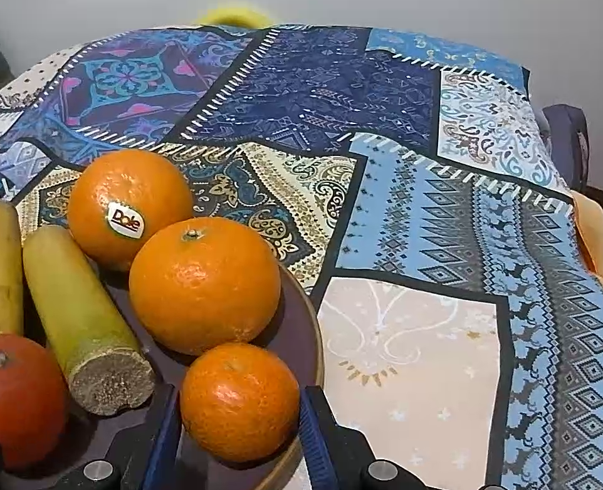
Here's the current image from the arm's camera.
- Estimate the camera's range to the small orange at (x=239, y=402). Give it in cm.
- 10.1 centimeters
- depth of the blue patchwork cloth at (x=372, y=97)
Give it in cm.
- 32.3 centimeters
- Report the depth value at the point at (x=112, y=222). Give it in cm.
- 16.2 centimeters
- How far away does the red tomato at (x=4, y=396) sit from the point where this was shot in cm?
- 8.7 centimeters
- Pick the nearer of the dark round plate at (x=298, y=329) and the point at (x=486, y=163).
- The dark round plate at (x=298, y=329)
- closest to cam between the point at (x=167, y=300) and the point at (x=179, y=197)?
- The point at (x=167, y=300)
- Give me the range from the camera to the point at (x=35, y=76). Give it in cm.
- 36.6 centimeters
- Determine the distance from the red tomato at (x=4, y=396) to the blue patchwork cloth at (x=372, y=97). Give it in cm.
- 33.3 centimeters
